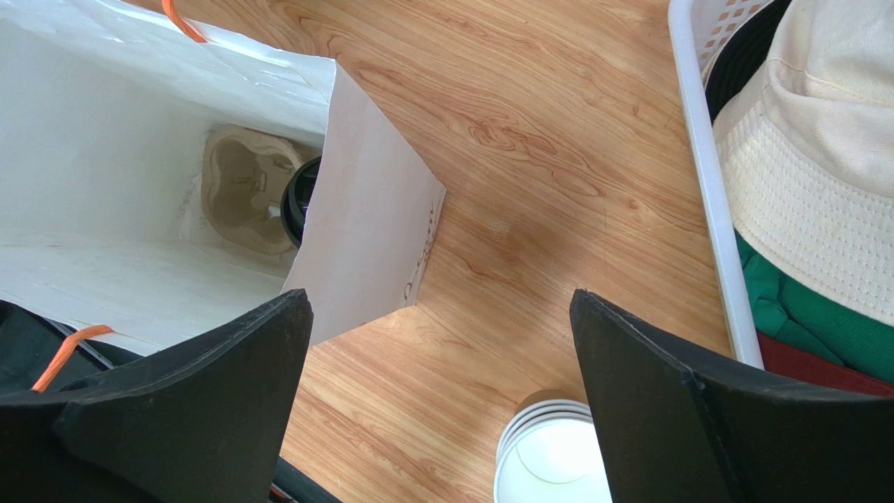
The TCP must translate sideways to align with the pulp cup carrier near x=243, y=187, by 18.8cm to the left.
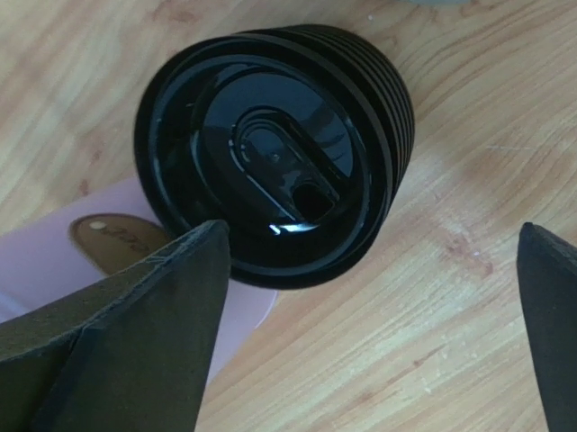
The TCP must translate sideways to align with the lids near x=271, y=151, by 3.6cm to the left.
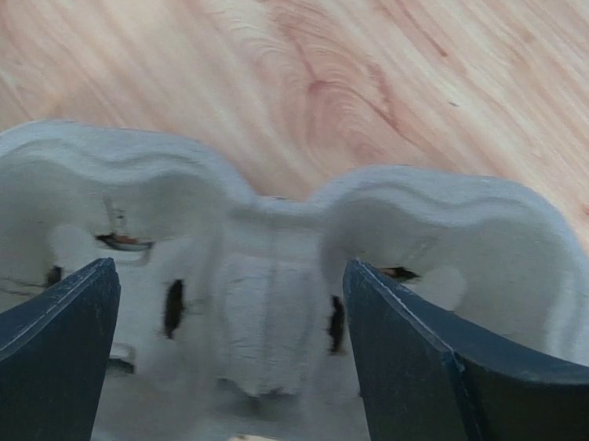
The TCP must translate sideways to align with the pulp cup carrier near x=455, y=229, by 7.8cm to the right.
